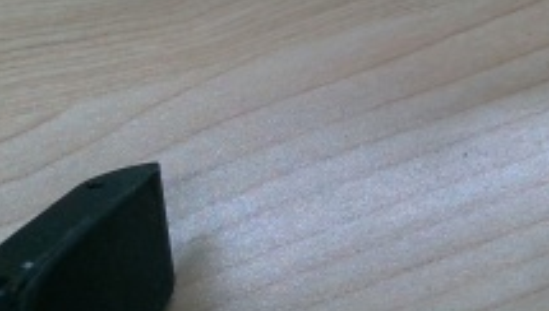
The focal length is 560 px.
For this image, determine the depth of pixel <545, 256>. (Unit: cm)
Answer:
9.6 centimeters
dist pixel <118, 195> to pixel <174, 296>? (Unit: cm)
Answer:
3.1 centimeters
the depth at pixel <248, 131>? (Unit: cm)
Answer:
11.7 centimeters
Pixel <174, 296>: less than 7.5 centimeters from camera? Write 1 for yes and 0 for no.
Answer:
0
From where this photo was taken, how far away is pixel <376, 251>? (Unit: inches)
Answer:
4.0 inches
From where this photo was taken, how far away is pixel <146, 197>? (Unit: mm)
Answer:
85 millimeters
